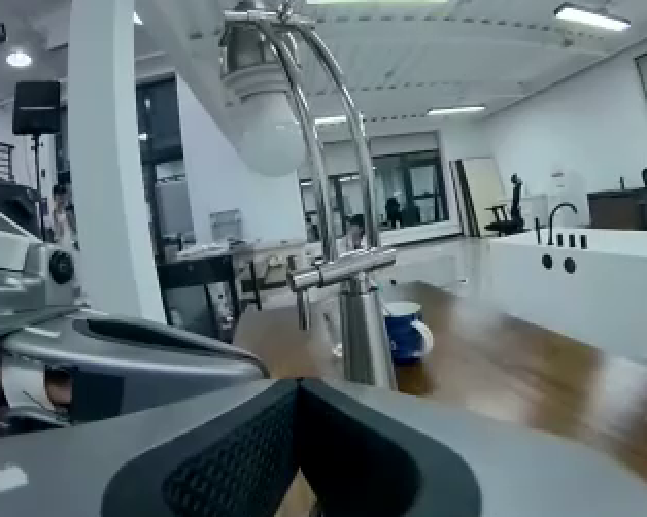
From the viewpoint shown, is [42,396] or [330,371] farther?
[330,371]

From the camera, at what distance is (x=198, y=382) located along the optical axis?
4.24 inches

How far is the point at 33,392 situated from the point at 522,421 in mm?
430

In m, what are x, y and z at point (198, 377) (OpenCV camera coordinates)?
(-0.045, 0.045, 0.108)

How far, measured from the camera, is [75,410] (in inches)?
3.46

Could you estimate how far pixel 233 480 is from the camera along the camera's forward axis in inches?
2.95

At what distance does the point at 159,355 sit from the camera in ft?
0.352

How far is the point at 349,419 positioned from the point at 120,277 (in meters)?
1.242

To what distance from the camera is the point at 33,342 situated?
8.4 cm

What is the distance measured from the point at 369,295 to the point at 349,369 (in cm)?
3.9

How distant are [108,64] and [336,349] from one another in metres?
1.317

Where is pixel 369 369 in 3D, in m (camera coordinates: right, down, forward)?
(0.022, 0.053, 0.146)

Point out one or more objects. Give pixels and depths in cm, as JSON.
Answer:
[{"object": "lamp post", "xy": [361, 316], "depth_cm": 14.4}]

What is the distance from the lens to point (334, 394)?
0.096 m

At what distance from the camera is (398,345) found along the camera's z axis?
0.493 meters

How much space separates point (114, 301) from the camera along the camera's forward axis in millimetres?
1063
